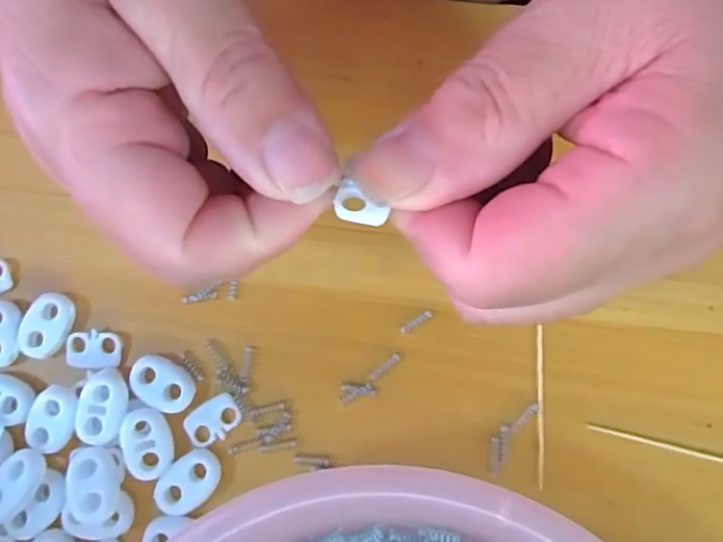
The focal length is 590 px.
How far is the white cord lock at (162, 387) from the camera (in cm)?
19.2
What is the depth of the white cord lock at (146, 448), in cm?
18.5
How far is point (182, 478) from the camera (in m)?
0.184
